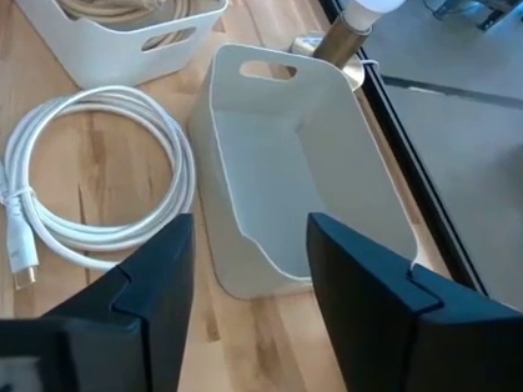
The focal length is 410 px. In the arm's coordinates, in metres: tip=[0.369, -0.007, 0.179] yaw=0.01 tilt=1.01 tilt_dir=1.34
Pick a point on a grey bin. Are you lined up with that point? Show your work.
Grey bin: at (292, 156)
Where the gripper would land if it went straight down: (131, 356)
Offset right in the image ≈ 0.138 m
Offset up in the image ≈ 0.194 m
Image right, in the arm's axes = (cos(yaw), sin(yaw)) = (cos(0.01), sin(0.01)) = (1.000, 0.010)
Image up, in the arm's axes = (-sin(yaw), cos(yaw)) = (-0.010, 1.000)
Move = offset right · image right + offset up · image up = 0.138 · (1.000, 0.010) + 0.194 · (-0.010, 1.000) = (0.136, 0.195) m
New position = tip + move = (0.369, -0.007) + (0.136, 0.195) = (0.505, 0.188) m
Length of the move = √(0.136² + 0.195²) = 0.238 m
Lined up (within 0.02 m)? 0.238 ≥ 0.02, so no
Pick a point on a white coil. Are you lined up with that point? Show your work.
White coil: at (99, 181)
Where the gripper would land if it went straight down: (131, 356)
Offset right in the image ≈ -0.040 m
Offset up in the image ≈ 0.120 m
Image right, in the arm's axes = (cos(yaw), sin(yaw)) = (cos(0.01), sin(0.01)) = (1.000, 0.010)
Image up, in the arm's axes = (-sin(yaw), cos(yaw)) = (-0.010, 1.000)
Move = offset right · image right + offset up · image up = -0.040 · (1.000, 0.010) + 0.120 · (-0.010, 1.000) = (-0.041, 0.120) m
New position = tip + move = (0.369, -0.007) + (-0.041, 0.120) = (0.328, 0.113) m
Length of the move = √((-0.041)² + 0.120²) = 0.127 m
Lined up (within 0.02 m)? 0.127 ≥ 0.02, so no
